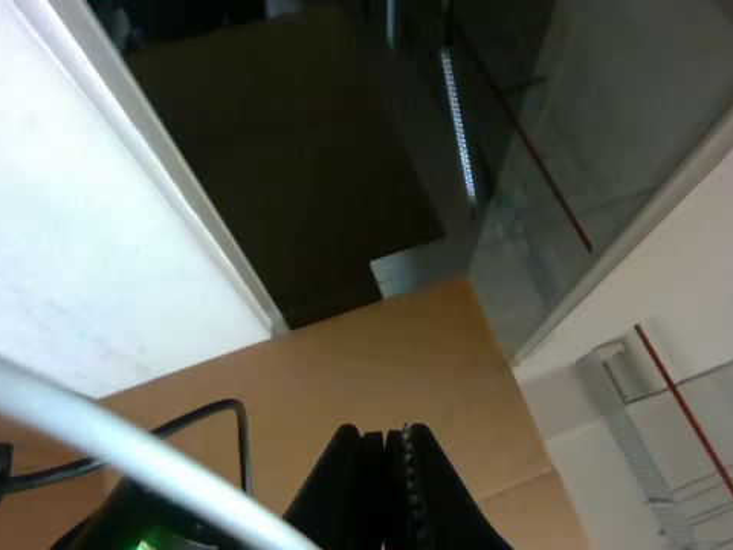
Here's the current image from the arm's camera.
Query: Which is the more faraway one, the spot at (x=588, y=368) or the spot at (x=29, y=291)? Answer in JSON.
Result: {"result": "spot at (x=588, y=368)"}
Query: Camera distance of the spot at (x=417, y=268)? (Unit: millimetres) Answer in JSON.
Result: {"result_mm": 1064}
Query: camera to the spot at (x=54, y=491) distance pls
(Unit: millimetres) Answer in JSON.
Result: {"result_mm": 761}
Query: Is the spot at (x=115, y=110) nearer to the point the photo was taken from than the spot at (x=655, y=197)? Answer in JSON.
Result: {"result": true}
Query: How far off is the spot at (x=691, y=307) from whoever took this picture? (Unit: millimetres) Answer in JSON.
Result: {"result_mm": 2453}
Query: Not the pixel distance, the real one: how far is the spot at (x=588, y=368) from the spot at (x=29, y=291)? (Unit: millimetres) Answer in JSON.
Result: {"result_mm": 3510}
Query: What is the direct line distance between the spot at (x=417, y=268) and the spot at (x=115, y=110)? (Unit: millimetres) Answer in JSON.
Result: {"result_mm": 729}
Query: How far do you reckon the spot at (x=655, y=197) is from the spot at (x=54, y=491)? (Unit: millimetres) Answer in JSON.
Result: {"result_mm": 1344}
